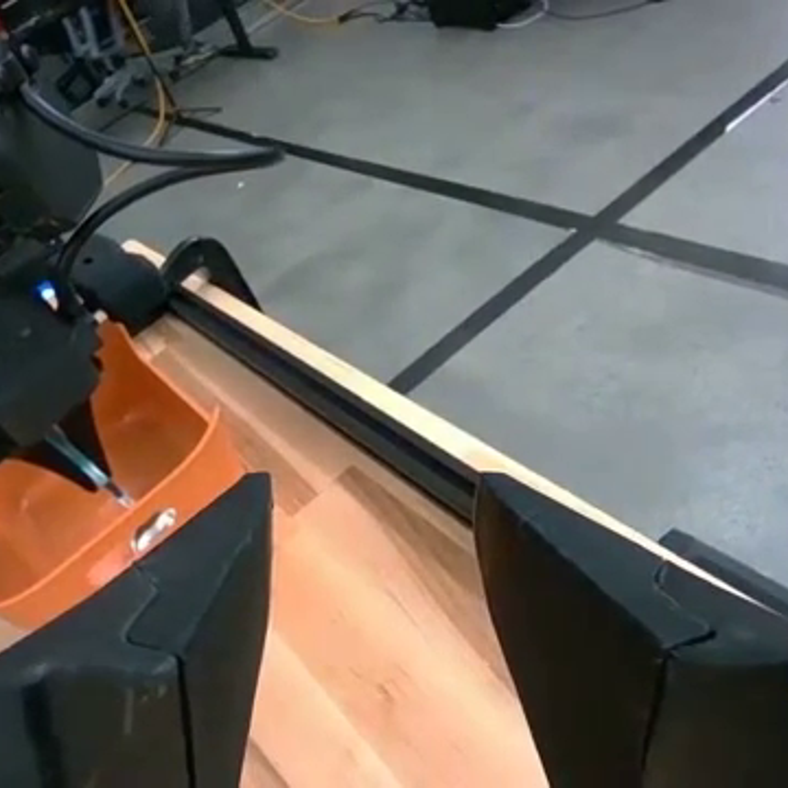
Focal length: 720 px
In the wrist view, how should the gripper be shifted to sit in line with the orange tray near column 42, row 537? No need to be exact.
Left 19 centimetres, down 19 centimetres

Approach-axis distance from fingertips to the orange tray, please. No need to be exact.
~29 centimetres

